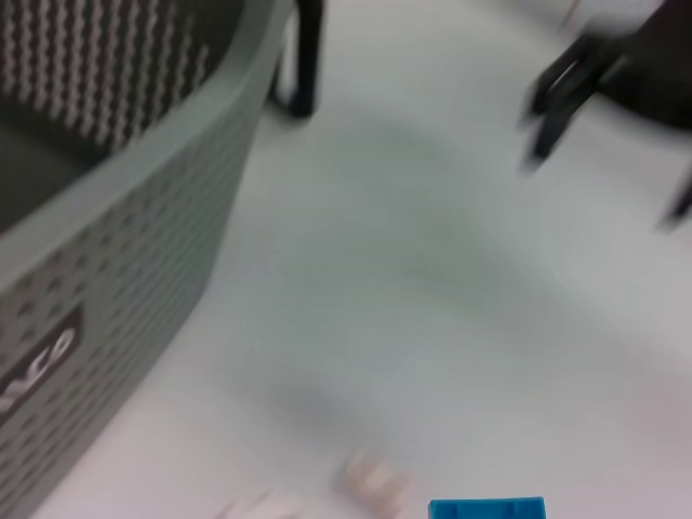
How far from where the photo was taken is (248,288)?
371 millimetres

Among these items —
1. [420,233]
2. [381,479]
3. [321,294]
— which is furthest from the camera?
[420,233]

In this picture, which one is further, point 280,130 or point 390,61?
point 390,61

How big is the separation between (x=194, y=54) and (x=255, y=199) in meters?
0.123

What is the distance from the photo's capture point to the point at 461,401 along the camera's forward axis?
368 mm

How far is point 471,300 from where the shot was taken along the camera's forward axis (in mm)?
424

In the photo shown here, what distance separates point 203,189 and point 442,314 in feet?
0.669

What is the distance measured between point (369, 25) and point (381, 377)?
0.401 m

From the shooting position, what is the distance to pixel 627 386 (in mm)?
419

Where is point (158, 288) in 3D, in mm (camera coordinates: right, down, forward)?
(-70, 9, 255)

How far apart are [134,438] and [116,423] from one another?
0.011 m

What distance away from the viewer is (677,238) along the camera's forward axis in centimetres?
55.6

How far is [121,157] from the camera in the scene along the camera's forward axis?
17.4 centimetres

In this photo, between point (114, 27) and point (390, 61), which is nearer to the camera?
point (114, 27)

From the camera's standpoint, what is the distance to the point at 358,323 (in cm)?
38.0

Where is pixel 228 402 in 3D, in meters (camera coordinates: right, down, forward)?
(-0.054, 0.068, 0.320)

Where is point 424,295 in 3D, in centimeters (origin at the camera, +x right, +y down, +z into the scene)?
(5.3, 2.0, 41.3)

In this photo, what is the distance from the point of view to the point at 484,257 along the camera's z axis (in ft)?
1.497

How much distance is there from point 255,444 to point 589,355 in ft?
0.762

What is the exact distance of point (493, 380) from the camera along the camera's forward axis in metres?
0.386

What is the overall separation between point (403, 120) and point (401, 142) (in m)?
0.031

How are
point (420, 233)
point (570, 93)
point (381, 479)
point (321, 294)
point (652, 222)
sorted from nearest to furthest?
point (570, 93) < point (381, 479) < point (321, 294) < point (420, 233) < point (652, 222)

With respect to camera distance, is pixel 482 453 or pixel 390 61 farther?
pixel 390 61
